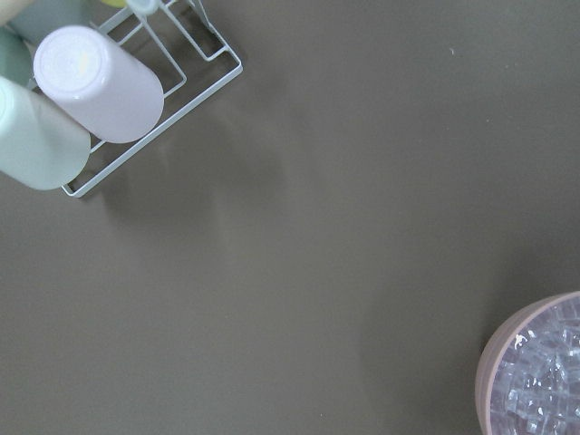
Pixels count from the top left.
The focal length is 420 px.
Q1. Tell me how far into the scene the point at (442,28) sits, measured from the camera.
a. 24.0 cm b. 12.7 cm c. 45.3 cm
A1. c.

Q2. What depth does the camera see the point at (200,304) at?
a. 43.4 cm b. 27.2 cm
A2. a.

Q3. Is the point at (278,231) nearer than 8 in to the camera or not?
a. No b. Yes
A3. a.

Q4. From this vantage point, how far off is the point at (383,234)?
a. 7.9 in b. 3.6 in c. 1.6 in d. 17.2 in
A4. d.

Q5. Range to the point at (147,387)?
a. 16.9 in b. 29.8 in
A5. a.

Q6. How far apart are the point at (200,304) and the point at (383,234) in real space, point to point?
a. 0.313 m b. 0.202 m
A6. b.

